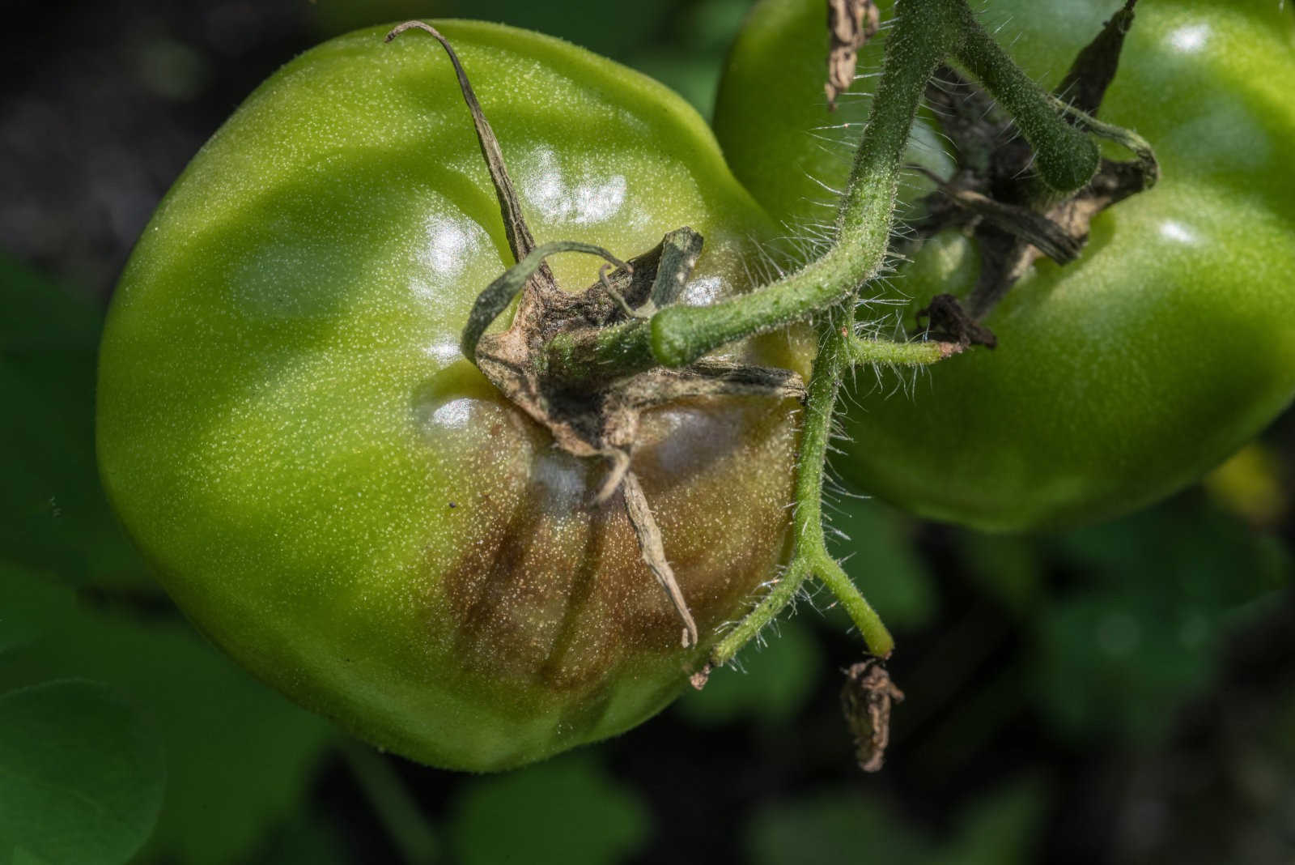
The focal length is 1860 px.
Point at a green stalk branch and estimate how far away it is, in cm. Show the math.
Position in the image: (811, 499)
Edges: (731, 659), (852, 309)
Apparent size = √((852 - 731)² + (659 - 309)²) = 370 px
True size ≈ 3.5 cm
Distance from the camera = focal length · true size / apparent size = 1860 · 3.5 / 370 = 17.6 cm
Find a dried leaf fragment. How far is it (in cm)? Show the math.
Position in the image: (869, 709)
Edges: (868, 659), (871, 771)
Apparent size = √((871 - 868)² + (771 - 659)²) = 112 px
True size ≈ 1.1 cm
Distance from the camera = focal length · true size / apparent size = 1860 · 1.1 / 112 = 18.3 cm
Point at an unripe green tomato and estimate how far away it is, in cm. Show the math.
Position in the image: (398, 432)
Edges: (346, 38), (511, 763)
Apparent size = √((511 - 346)² + (763 - 38)²) = 744 px
True size ≈ 6.8 cm
Distance from the camera = focal length · true size / apparent size = 1860 · 6.8 / 744 = 17.0 cm
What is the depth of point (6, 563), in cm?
19.9
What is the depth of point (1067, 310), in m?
0.195
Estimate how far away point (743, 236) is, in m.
0.182
